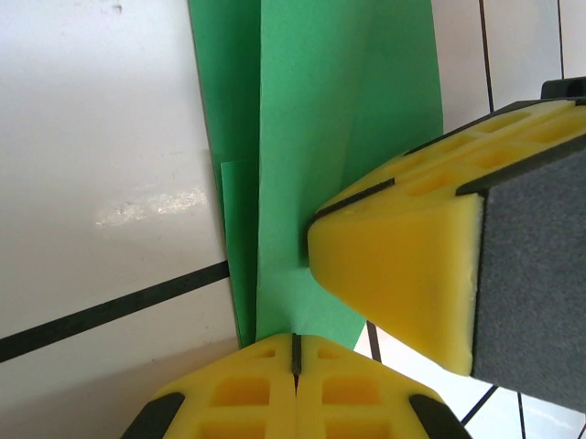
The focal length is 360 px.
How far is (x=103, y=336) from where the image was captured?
7.0 cm

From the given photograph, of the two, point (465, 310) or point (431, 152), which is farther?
point (431, 152)

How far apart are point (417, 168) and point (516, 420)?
177mm

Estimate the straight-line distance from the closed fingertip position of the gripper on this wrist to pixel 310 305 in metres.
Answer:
0.013

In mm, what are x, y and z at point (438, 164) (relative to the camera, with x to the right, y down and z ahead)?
(34, -13, 82)

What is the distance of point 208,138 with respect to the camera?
8.2cm

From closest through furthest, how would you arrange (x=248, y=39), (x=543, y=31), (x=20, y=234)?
1. (x=20, y=234)
2. (x=248, y=39)
3. (x=543, y=31)

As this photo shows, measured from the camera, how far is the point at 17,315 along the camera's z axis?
0.203ft

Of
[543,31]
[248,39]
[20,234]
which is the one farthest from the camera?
[543,31]

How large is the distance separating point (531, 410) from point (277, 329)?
18.8 centimetres

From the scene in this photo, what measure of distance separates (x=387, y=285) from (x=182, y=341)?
46 millimetres

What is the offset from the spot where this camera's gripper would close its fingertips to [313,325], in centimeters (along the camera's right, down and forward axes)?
(0.5, -0.6, 0.4)

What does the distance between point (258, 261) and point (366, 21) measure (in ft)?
0.252

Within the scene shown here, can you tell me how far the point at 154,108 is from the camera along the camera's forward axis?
0.075 metres

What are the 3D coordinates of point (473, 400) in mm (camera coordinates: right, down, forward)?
(81, 79, 159)

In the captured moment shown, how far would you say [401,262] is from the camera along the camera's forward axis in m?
0.068

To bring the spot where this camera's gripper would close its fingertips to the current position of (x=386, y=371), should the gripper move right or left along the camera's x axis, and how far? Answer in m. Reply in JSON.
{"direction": "right", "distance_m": 0.017}

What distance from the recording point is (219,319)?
3.35 inches

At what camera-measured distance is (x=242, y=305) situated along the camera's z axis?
8.8 centimetres

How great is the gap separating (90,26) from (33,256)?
4.4cm

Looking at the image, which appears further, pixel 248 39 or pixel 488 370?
pixel 248 39

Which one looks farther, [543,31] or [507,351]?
[543,31]

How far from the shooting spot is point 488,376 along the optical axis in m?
0.066

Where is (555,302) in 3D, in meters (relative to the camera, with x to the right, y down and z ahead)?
(0.044, 0.014, 0.060)

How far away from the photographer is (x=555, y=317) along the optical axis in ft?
0.200

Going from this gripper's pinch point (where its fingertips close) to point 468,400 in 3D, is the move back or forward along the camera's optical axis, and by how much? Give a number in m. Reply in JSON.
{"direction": "forward", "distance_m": 0.062}

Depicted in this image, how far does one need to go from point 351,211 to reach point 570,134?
43 millimetres
